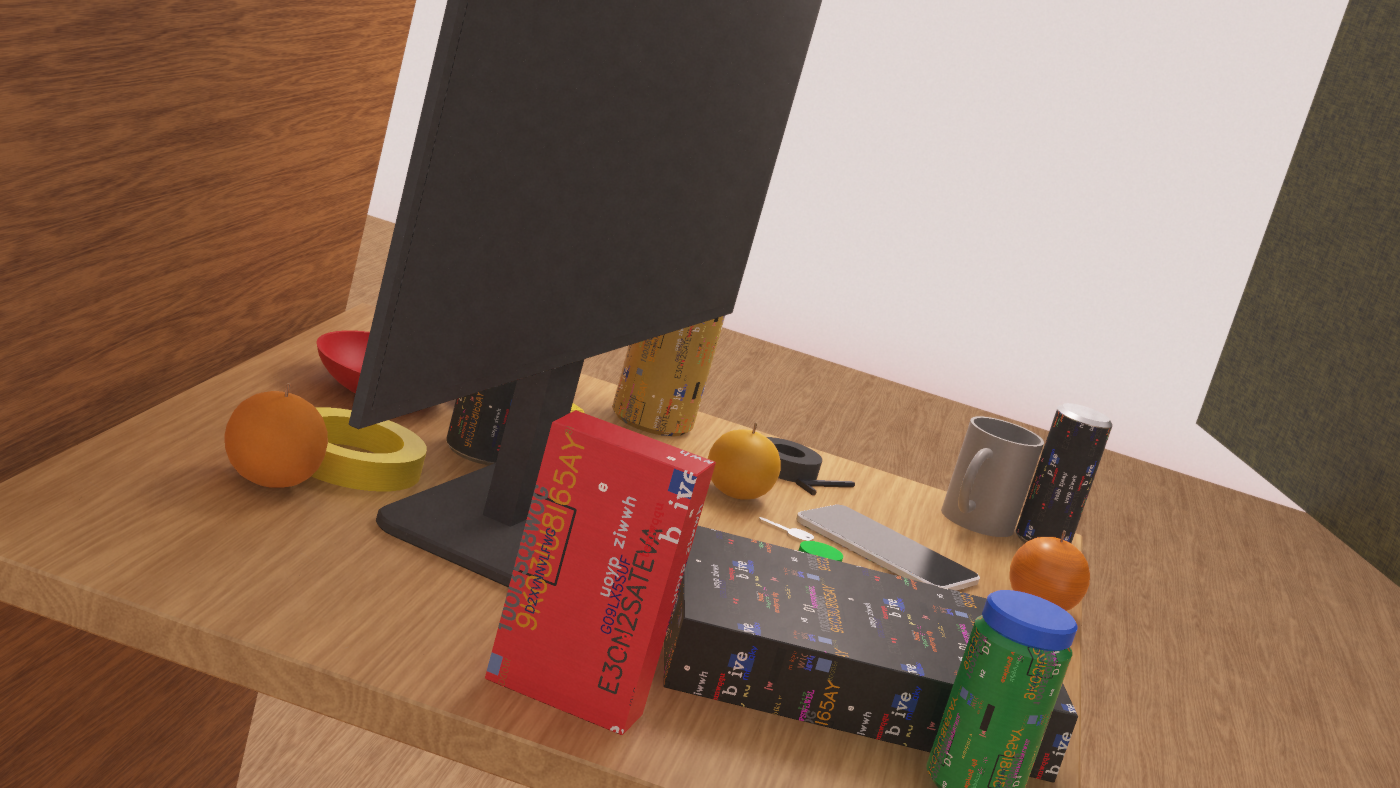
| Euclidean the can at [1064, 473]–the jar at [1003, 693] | 0.59 m |
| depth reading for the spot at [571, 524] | 1.19 m |
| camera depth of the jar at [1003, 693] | 1.22 m |
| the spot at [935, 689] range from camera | 1.29 m |
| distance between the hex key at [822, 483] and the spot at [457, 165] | 0.72 m |
